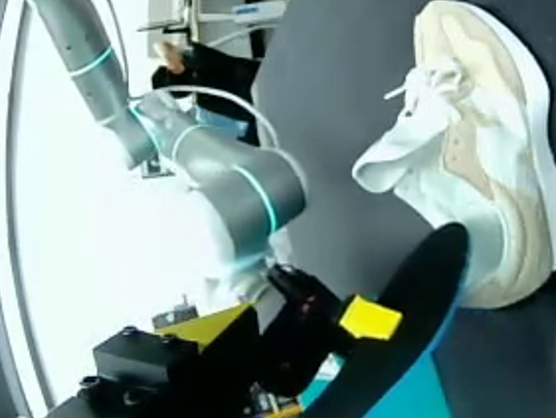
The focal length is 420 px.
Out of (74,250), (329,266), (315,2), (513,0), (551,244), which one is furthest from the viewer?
(74,250)

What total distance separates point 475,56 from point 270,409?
9.413 feet

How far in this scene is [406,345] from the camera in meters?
0.25

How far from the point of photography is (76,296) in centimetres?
302.8

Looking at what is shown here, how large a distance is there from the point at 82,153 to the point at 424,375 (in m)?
3.33

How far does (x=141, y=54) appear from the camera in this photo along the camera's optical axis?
3.49m

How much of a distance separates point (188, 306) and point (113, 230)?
85.3 cm

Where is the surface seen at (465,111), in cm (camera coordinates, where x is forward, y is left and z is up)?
(28.5, -13.9, 7.2)

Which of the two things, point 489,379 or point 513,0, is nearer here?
point 513,0

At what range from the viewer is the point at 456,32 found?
31.0 cm

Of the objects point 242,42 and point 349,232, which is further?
point 242,42

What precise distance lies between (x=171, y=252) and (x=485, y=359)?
118.81 inches

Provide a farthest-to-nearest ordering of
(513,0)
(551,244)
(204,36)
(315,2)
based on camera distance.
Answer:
(204,36), (315,2), (513,0), (551,244)

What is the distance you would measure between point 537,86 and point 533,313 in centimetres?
22.7

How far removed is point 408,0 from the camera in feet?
1.47

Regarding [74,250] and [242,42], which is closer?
[74,250]

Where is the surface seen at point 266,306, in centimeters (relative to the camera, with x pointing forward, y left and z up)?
(39.7, 1.5, -9.2)

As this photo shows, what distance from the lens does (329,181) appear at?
0.79 meters

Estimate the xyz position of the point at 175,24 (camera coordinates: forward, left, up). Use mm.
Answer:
(3363, 989, 1531)

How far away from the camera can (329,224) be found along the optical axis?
32.93 inches

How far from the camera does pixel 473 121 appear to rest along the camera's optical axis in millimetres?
281

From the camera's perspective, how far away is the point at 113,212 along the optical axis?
10.511 ft

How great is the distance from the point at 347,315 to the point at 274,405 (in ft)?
9.10
